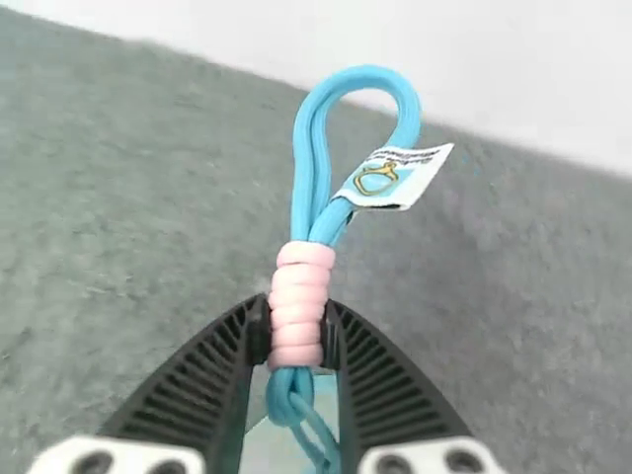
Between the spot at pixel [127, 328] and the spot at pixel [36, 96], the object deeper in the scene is the spot at pixel [36, 96].
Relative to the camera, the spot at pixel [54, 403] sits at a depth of 29.6 cm.
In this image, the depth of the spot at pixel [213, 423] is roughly 8.7 cm.
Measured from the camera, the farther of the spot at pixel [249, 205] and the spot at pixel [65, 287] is the spot at pixel [249, 205].
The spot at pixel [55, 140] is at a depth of 37.7 cm.
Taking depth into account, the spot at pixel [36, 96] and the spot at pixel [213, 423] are 41.7 cm apart.
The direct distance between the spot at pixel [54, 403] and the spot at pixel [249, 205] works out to 19.7 cm.
